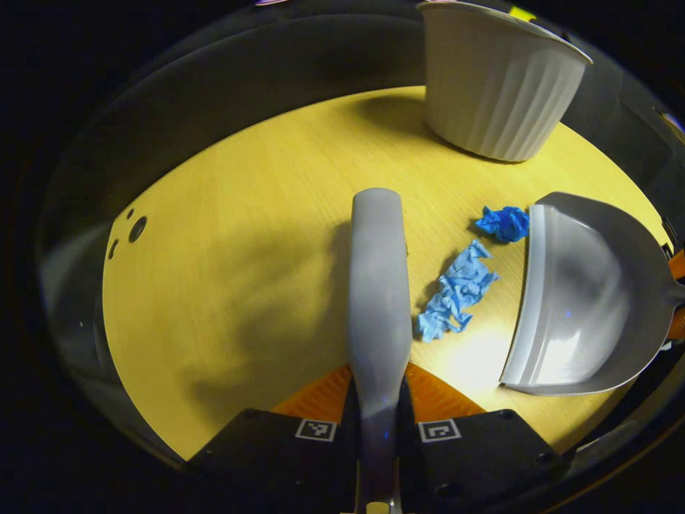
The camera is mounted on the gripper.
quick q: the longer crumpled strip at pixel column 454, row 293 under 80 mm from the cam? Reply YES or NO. NO
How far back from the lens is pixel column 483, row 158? 211 mm
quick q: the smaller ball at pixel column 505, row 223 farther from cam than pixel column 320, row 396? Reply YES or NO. YES
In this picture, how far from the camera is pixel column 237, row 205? 221 mm
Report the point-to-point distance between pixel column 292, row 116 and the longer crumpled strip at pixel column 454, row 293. 347 mm
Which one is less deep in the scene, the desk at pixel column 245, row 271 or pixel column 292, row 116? The desk at pixel column 245, row 271
